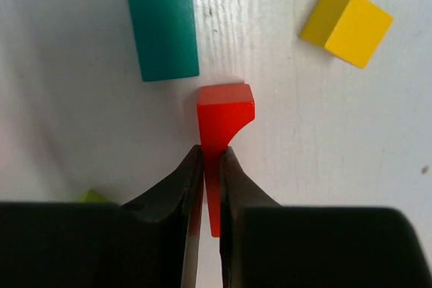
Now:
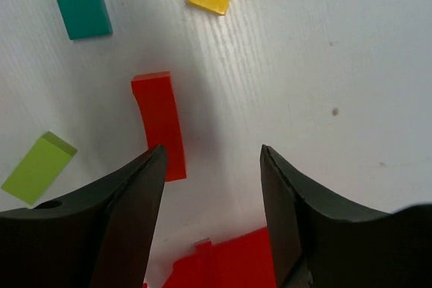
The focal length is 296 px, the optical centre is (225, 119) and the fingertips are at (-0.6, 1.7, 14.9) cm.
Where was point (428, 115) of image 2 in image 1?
out of view
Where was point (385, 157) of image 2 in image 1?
out of view
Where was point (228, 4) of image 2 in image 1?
[370, 54]
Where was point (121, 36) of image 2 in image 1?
[204, 76]
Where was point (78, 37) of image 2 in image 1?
[154, 79]
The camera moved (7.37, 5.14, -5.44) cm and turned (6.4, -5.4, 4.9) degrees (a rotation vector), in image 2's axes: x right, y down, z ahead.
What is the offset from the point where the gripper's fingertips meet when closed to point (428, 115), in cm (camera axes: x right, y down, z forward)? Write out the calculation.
In image 1: out of view, so can't triangulate
Depth by eye ≈ 26.0 cm
Right of the camera ≈ 18.1 cm
Down from the camera ≈ -0.4 cm
From the fingertips = (right, down, depth) - fingertips = (18.1, -0.4, 26.0) - (-0.6, 1.7, 14.9) = (18.7, -2.1, 11.1) cm
Between the fingers? no
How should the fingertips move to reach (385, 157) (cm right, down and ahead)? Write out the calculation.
In image 1: out of view, so can't triangulate
Depth by eye ≈ 26.6 cm
Right of the camera = (x - centre x) × depth / focal length = (385 - 225) × 26.6 / 296 = 14.4 cm
Down from the camera = (y - centre y) × depth / focal length = (157 - 119) × 26.6 / 296 = 3.4 cm
From the fingertips = (right, down, depth) - fingertips = (14.4, 3.4, 26.6) - (-0.6, 1.7, 14.9) = (15.0, 1.7, 11.7) cm
Between the fingers? no
